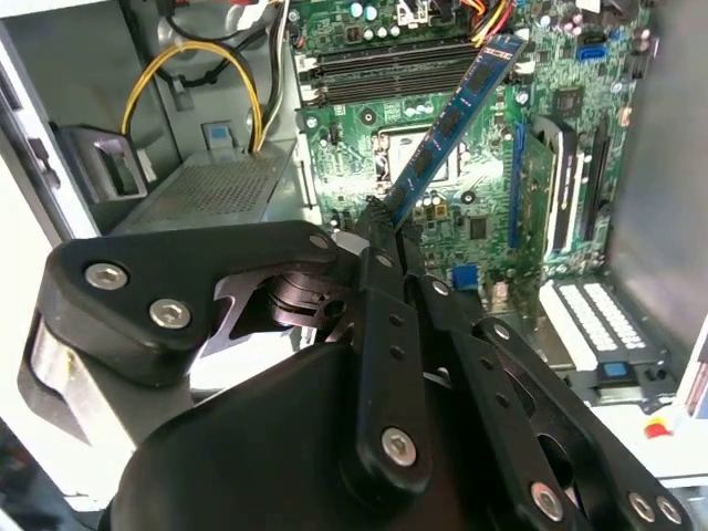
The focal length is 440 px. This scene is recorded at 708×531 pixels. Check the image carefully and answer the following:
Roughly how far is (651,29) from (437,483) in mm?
339

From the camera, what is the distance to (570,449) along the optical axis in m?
0.092

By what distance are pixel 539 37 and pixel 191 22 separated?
0.786 ft

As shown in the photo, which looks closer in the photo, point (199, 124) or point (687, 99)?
point (687, 99)

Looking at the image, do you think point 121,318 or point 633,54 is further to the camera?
point 633,54

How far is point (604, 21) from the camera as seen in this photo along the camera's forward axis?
0.863ft

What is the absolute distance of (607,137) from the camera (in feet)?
1.059

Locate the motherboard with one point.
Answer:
(465, 210)

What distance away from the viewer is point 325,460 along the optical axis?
0.210 ft

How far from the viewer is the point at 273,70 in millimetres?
313

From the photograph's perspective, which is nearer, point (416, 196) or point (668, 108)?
point (416, 196)

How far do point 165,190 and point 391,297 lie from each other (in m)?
0.231

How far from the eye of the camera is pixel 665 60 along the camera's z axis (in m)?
0.282

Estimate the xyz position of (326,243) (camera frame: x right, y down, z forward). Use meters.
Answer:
(-0.007, -0.005, 0.117)

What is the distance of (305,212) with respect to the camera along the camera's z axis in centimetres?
37.6

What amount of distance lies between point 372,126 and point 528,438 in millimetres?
290

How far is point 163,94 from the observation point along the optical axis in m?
0.333

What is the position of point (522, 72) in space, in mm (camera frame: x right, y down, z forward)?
(114, -128, 292)
